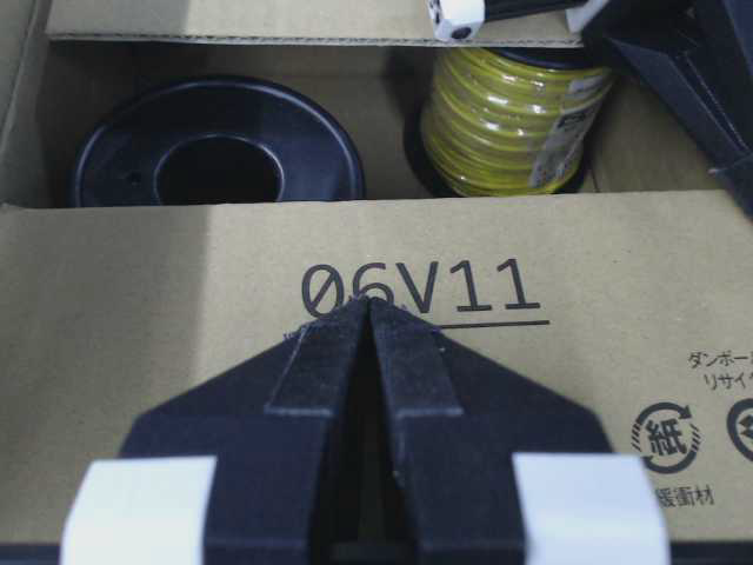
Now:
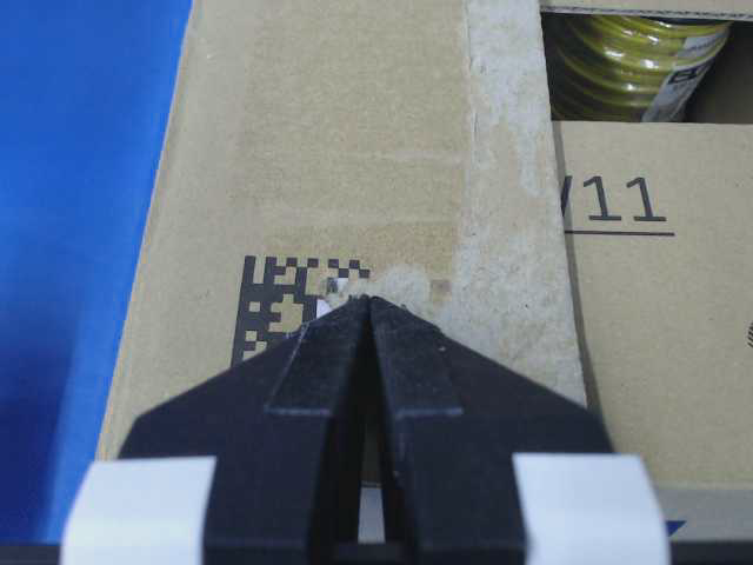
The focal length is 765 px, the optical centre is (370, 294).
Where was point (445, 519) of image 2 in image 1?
on the gripper
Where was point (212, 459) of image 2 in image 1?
on the gripper
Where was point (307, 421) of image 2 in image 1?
on the gripper
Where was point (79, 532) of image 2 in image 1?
on the gripper
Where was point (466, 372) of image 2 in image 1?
on the gripper
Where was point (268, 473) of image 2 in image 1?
on the gripper
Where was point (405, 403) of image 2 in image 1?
on the gripper
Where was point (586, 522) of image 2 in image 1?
on the gripper
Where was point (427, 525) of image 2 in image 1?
on the gripper
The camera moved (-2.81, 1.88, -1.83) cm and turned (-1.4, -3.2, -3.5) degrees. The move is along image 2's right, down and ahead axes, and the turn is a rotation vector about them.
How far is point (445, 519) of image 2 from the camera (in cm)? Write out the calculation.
In image 1: it moves with the camera, so can't triangulate
Depth ≈ 7.5 cm
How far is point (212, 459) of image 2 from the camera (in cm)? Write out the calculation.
In image 1: it moves with the camera, so can't triangulate
Depth ≈ 8.5 cm
